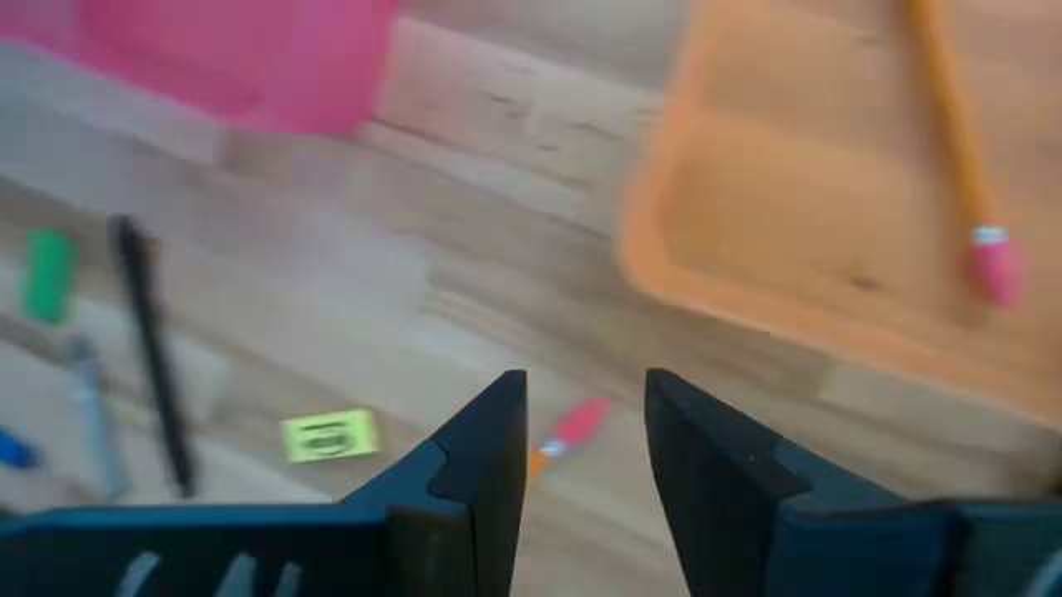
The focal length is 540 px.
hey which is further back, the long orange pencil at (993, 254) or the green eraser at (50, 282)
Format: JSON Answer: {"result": "green eraser"}
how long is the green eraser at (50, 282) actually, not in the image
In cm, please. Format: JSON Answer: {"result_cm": 4.7}
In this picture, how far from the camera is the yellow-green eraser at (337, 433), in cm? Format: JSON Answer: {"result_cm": 25.3}
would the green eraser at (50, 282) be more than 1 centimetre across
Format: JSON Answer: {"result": true}
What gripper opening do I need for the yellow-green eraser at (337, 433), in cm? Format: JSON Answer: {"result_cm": 2.0}
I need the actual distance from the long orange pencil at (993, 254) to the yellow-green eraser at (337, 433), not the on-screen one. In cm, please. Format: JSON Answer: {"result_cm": 28.0}
